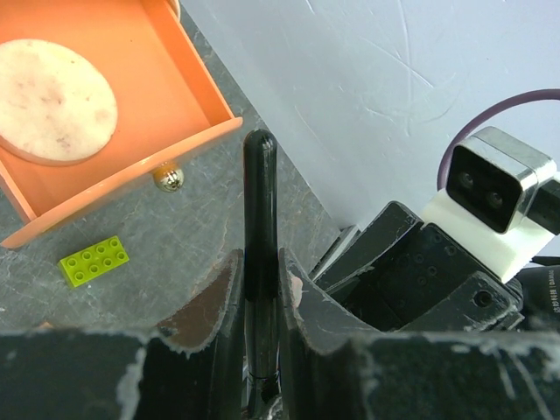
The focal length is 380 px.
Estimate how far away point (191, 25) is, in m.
0.63
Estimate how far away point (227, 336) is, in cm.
7.3
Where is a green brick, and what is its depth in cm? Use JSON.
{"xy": [101, 257], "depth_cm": 40.7}
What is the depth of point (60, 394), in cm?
3.0
